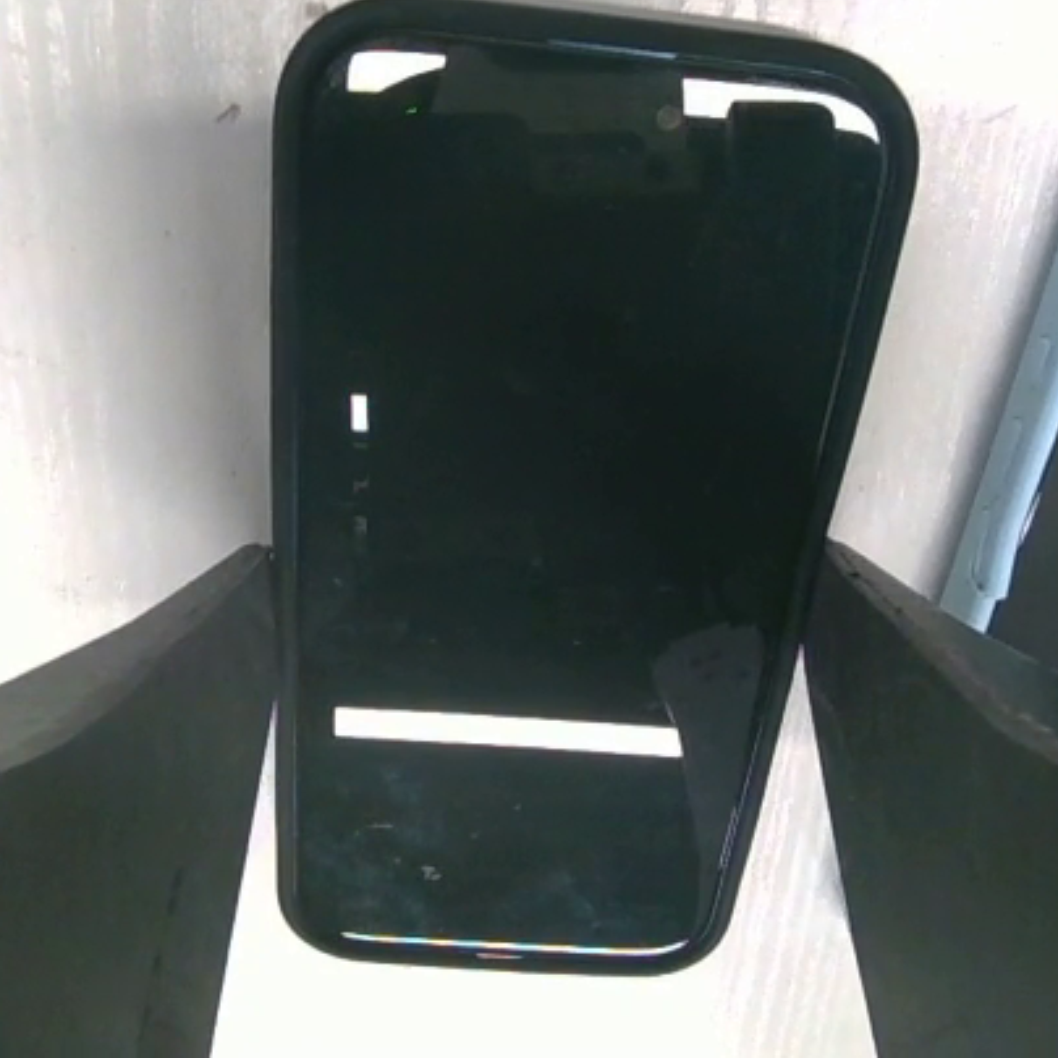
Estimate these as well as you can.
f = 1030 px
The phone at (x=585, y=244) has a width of 7cm.
